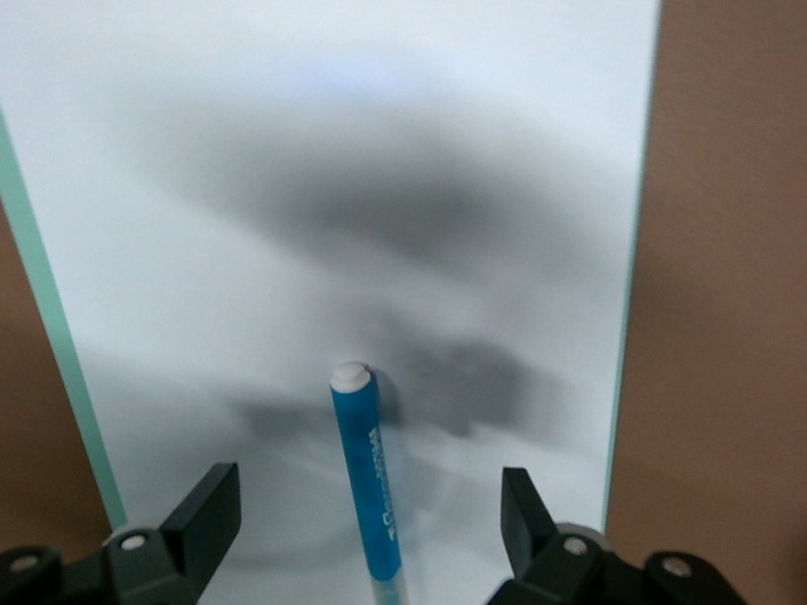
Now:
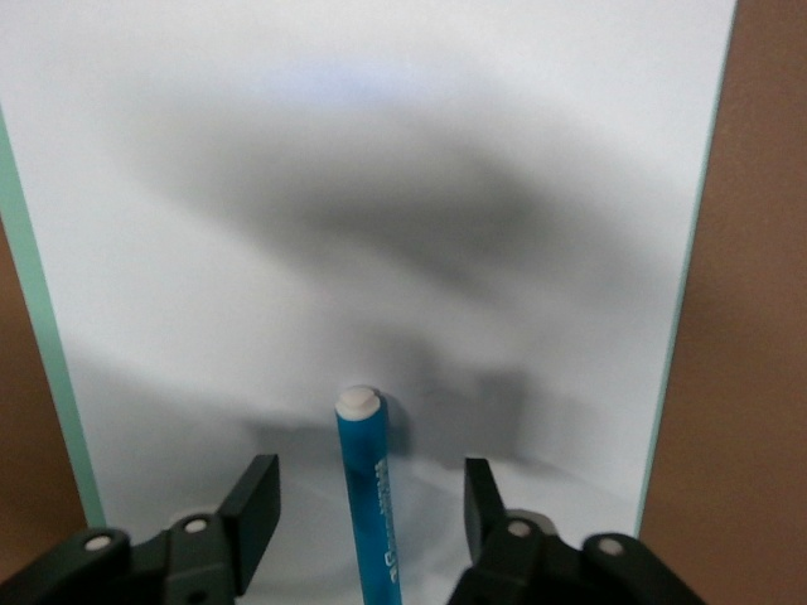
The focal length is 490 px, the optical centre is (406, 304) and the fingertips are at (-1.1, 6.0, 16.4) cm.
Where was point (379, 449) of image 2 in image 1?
[371, 418]
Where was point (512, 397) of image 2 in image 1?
[491, 368]
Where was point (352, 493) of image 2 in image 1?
[349, 460]
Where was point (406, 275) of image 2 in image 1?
[388, 260]
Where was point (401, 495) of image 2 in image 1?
[394, 460]
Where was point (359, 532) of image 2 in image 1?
[357, 494]
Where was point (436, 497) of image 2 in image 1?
[426, 460]
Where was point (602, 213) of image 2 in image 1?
[557, 195]
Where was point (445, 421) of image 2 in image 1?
[430, 390]
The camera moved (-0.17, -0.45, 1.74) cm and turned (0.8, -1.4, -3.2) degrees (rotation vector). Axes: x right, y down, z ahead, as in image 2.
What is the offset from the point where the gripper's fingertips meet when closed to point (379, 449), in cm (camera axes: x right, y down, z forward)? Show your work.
In image 1: (371, 418)
Lens distortion: small
With the camera's turn undone = (371, 418) rotated by (-0.8, 1.4, 3.2) degrees = (376, 423)
Parallax in y = 423 - 449 = -26 px
Pixels from centre = 423 - 304 = 119 px
Depth = (focal length × move down - pixels from centre × move ahead) / parallax = (490 × (-0.45) - 119 × 1.74) / (-26) = (-220.5 - 207.06) / (-26) = -427.56 / (-26) = 16.4 cm
Right of the camera = (x - centre x) × depth / focal length = (379 - 406) × 16.4 / 490 = -0.9 cm
Down from the camera = (y - centre y) × depth / focal length = (449 - 304) × 16.4 / 490 = 4.9 cm
From the fingertips = (right, down, depth) - fingertips = (-0.9, 4.9, 16.4) - (-1.1, 6.0, 16.4) = (0.2, -1.1, 0.0) cm
Between the fingers? maybe
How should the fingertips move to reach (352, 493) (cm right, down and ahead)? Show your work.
In image 1: (349, 460)
Lens distortion: small
With the camera's turn undone = (349, 460) rotated by (-0.8, 1.4, 3.2) degrees = (352, 464)
Parallax in y = 464 - 493 = -29 px
Pixels from centre = 464 - 304 = 160 px
Depth = (focal length × move down - pixels from centre × move ahead) / parallax = (490 × (-0.45) - 160 × 1.74) / (-29) = (-220.5 - 278.4) / (-29) = -498.9 / (-29) = 17.2 cm
Right of the camera = (x - centre x) × depth / focal length = (352 - 406) × 17.2 / 490 = -1.9 cm
Down from the camera = (y - centre y) × depth / focal length = (493 - 304) × 17.2 / 490 = 6.6 cm
From the fingertips = (right, down, depth) - fingertips = (-1.9, 6.6, 17.2) - (-1.1, 6.0, 16.4) = (-0.8, 0.6, 0.8) cm
Between the fingers? maybe
